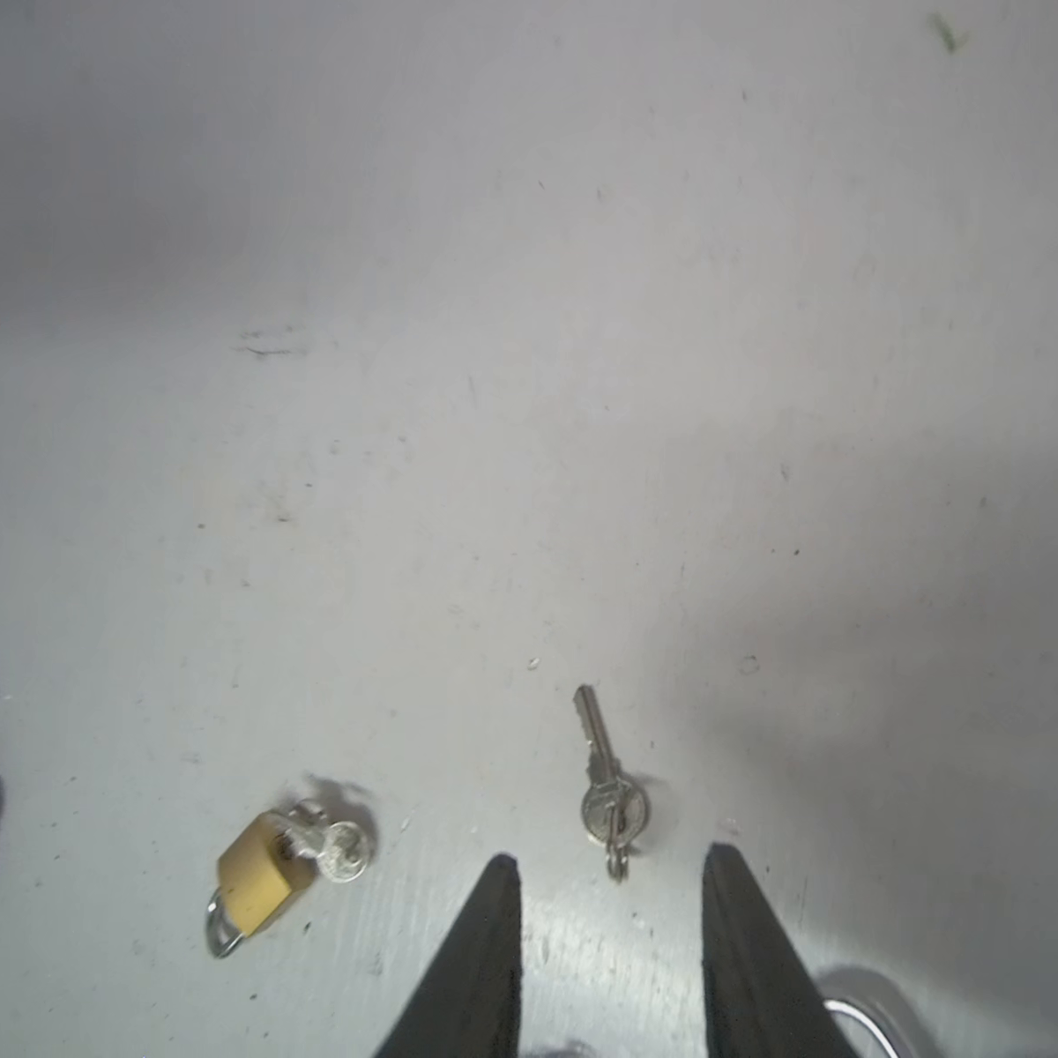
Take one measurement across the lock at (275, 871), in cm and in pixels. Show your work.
Physical size ≈ 2.5 cm
Edges: (248, 826), (292, 899)
Size in the image = √((292 − 248)² + (899 − 826)²) = 85 px
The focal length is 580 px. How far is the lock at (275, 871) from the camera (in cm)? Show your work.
Depth = focal length × physical size ÷ size in the image = 580 × 2.5 ÷ 85 = 17.1 cm
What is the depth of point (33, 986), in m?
0.235
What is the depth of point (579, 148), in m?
0.170
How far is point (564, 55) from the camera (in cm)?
17.7
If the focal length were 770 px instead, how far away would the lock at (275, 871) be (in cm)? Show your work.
Depth = focal length × physical size ÷ size in the image = 770 × 2.5 ÷ 85 = 22.6 cm
